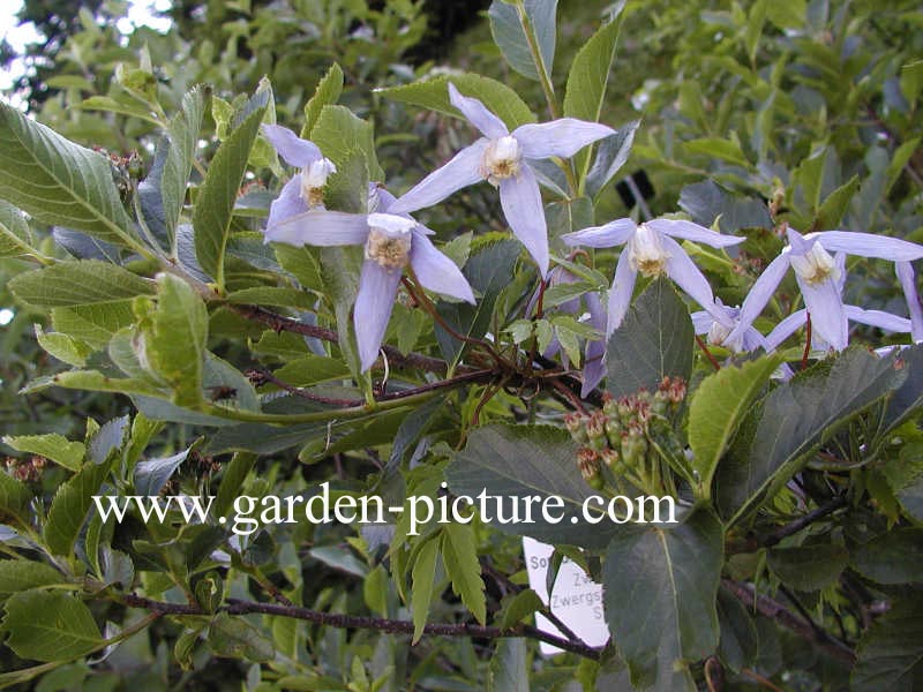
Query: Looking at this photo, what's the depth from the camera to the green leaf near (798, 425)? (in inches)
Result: 16.4 in
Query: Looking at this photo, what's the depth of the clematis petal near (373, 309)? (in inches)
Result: 16.6 in
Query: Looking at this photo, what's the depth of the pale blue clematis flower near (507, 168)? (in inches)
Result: 17.3 in
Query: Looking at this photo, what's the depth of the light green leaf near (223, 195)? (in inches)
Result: 16.6 in
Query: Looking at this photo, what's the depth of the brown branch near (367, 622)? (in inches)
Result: 22.9 in
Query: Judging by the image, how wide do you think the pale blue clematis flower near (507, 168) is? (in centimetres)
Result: 7.9 cm
